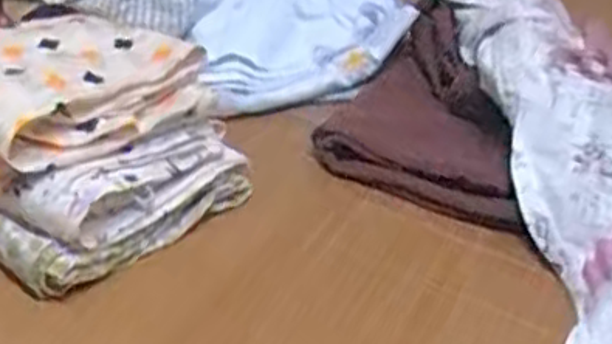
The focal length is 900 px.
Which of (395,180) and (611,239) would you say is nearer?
(611,239)

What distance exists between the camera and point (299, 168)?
2.718 feet

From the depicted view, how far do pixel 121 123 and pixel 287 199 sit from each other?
0.187 m

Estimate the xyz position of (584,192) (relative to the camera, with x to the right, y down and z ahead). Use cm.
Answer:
(21.9, 1.7, 71.9)

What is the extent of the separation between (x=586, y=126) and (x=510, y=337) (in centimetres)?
19.9

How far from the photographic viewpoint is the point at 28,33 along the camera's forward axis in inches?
29.43

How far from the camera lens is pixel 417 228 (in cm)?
77.4

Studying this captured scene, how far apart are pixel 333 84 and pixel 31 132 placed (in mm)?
367

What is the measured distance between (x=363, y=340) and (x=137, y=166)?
21.4cm

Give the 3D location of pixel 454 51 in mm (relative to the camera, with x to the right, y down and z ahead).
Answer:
(144, -117, 885)

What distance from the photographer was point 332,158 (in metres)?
0.816

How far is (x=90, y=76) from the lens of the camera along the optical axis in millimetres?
698

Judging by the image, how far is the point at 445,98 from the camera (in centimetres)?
88.4

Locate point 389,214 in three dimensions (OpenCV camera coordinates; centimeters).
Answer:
(7.3, 3.7, 79.2)

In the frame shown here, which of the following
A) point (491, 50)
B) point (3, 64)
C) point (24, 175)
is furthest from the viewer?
point (491, 50)

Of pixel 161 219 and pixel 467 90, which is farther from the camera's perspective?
pixel 467 90

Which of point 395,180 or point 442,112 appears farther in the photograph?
point 442,112

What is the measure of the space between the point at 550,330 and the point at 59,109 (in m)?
0.394

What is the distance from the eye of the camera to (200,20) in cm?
95.3

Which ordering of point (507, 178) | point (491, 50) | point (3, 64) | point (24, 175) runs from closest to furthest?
point (24, 175)
point (3, 64)
point (507, 178)
point (491, 50)

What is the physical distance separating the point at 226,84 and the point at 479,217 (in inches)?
10.69

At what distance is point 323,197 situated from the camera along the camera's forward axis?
809mm

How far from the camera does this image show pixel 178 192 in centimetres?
70.4
